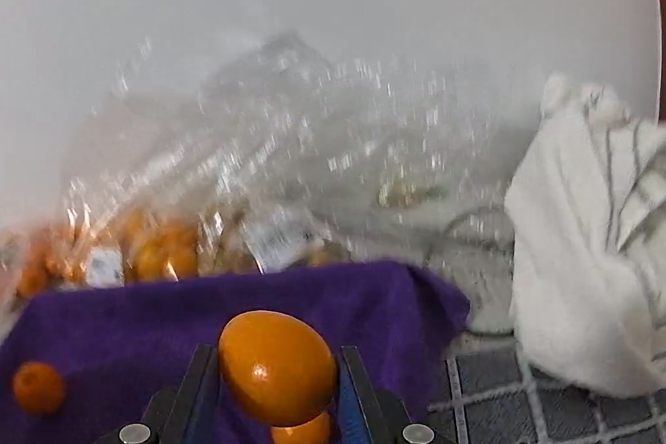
The oval orange at (277, 365) and the white cloth: which one is nearer to the camera? Reply in plain English.
It looks like the oval orange is nearer.
Check whether the width of the oval orange at (277, 365) is under 0.01 m. (yes/no)
no
